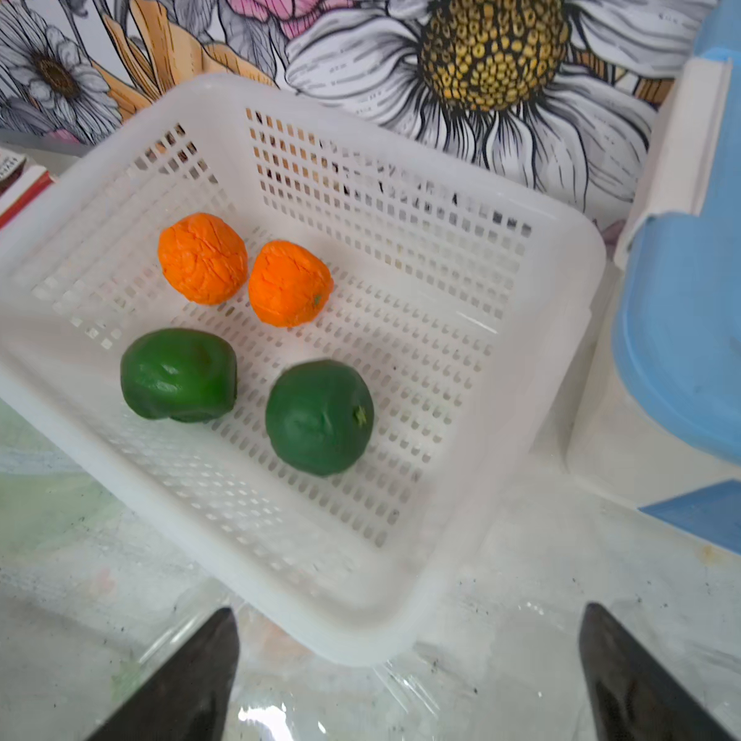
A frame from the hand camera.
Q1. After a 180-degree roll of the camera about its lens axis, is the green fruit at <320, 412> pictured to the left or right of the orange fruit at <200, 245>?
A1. Left.

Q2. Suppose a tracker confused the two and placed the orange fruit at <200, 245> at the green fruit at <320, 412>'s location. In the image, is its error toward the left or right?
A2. Right.

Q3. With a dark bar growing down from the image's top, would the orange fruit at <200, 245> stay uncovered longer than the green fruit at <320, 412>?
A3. No.

